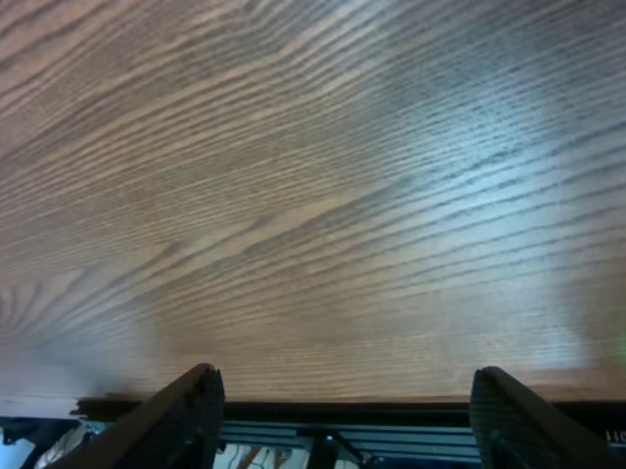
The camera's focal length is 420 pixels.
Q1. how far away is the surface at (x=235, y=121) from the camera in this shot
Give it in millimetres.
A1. Maybe 195 millimetres.

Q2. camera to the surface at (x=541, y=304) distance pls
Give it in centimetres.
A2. About 21.6 centimetres.

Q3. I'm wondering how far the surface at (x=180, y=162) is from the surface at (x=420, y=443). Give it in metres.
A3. Estimated: 0.294 metres.

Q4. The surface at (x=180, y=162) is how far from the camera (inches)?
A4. I'd say 8.8 inches.

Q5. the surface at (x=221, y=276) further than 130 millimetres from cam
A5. yes

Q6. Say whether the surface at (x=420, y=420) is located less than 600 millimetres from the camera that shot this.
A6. yes

